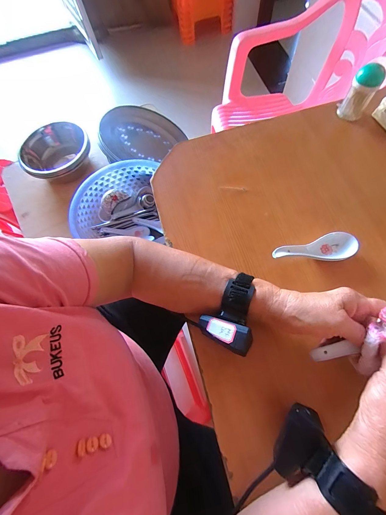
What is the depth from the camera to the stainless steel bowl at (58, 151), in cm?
74.5
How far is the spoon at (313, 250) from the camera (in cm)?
36.7
